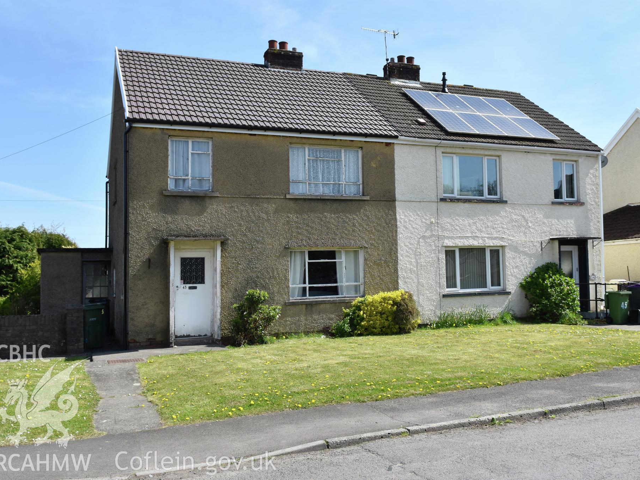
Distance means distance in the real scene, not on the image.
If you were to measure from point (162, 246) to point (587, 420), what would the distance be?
32.4 feet

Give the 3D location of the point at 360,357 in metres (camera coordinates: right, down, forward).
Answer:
(0.81, 2.35, 11.17)

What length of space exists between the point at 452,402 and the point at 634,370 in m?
4.16

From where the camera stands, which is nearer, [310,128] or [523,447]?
[523,447]

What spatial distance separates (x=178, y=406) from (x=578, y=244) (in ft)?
50.8

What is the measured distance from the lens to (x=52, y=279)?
617 inches

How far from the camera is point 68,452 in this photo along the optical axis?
234 inches

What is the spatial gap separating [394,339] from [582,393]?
6003 millimetres

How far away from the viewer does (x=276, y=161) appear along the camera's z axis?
14790mm

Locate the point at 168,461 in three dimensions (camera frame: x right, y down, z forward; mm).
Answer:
(-1542, 2248, 5657)

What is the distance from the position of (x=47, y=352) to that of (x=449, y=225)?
36.8 feet

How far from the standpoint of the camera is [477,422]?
687cm

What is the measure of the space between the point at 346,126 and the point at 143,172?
18.7ft

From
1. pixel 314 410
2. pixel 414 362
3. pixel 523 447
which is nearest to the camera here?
pixel 523 447

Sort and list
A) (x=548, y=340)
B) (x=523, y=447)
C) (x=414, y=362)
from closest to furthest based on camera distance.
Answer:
(x=523, y=447) → (x=414, y=362) → (x=548, y=340)

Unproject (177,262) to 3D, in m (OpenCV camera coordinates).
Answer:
(-3.51, 0.55, 13.70)

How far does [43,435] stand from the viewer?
644 cm

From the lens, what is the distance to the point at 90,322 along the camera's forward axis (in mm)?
12994

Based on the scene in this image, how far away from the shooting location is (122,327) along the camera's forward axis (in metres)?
13.8

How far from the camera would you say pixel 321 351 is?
11992mm

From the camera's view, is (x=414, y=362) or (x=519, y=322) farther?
(x=519, y=322)

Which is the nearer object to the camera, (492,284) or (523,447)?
(523,447)

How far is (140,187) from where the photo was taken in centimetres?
1337
